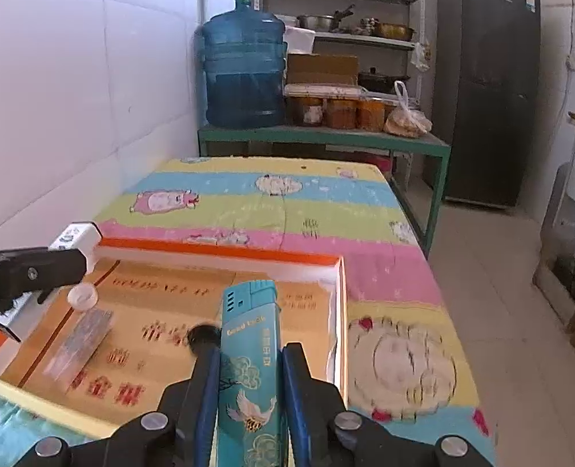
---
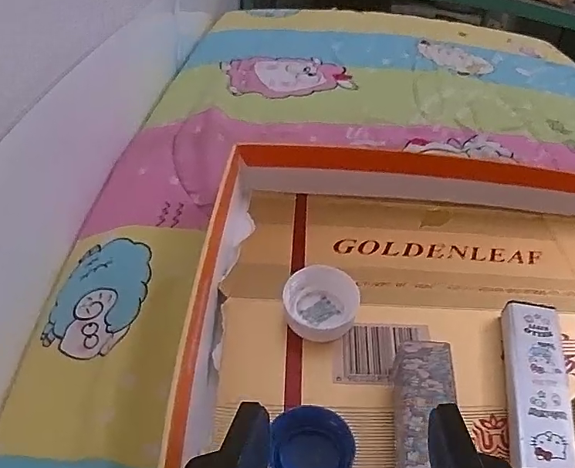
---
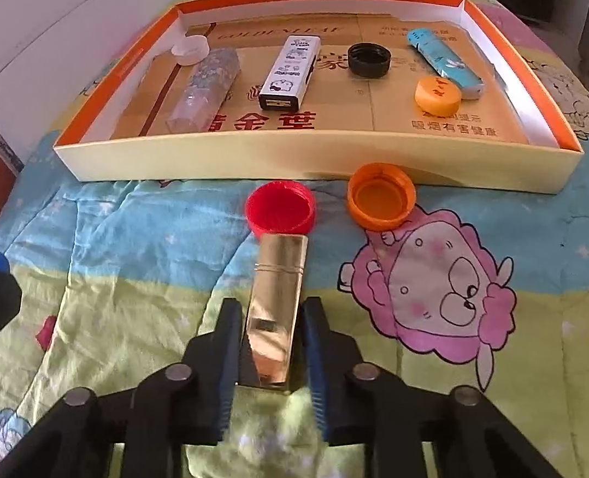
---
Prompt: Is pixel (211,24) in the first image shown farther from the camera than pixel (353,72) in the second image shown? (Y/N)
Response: Y

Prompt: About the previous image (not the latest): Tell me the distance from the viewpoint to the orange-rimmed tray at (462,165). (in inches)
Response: 9.9 inches

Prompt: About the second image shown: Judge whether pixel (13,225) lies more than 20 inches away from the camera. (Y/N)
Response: N

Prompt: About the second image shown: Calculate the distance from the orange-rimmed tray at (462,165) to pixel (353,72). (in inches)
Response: 8.6 inches

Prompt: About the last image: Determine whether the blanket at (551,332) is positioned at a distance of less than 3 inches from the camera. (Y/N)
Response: N

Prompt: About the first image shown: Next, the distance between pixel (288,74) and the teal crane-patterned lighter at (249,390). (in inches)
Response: 46.0 inches

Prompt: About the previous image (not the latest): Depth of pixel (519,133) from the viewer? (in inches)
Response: 13.9 inches

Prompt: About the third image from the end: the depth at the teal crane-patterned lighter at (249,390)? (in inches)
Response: 4.2 inches

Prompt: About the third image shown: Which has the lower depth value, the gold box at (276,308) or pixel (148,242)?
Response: The gold box at (276,308)

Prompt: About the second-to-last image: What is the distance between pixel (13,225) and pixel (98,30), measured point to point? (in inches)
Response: 5.8 inches

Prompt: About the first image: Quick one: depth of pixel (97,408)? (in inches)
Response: 8.3 inches

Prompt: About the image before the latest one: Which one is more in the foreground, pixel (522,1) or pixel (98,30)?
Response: Pixel (98,30)

